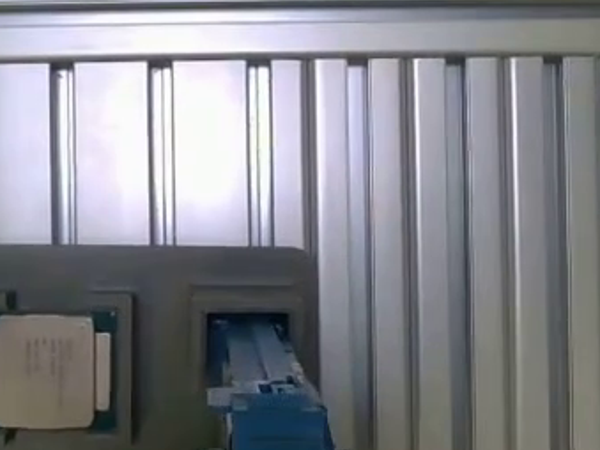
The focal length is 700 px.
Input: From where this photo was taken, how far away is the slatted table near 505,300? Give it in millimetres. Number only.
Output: 293
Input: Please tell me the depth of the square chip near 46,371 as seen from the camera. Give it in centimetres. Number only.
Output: 24.9
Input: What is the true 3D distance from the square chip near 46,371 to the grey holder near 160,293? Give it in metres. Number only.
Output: 0.051
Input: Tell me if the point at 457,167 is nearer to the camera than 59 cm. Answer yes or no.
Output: yes
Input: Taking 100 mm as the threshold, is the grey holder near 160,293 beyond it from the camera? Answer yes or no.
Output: yes
